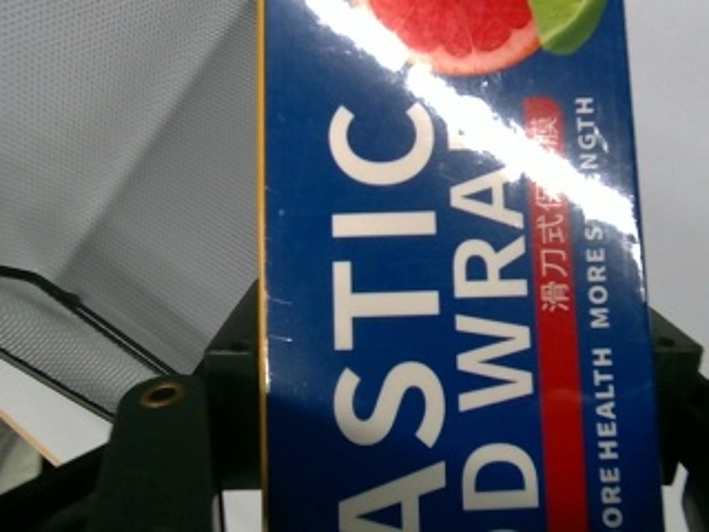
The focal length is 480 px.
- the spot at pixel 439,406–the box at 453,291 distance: 1.6 cm.
